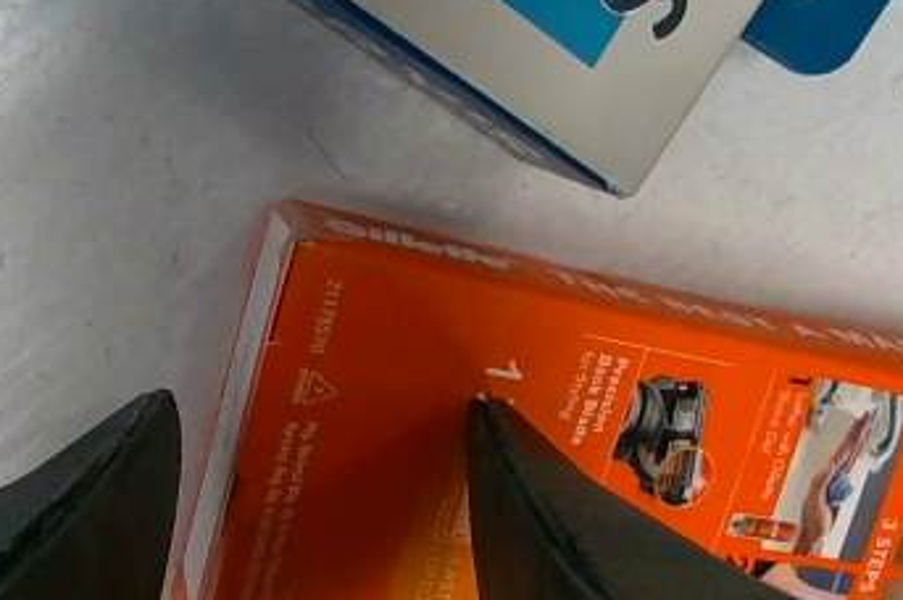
Relative to the gripper, the orange pack is on the right.
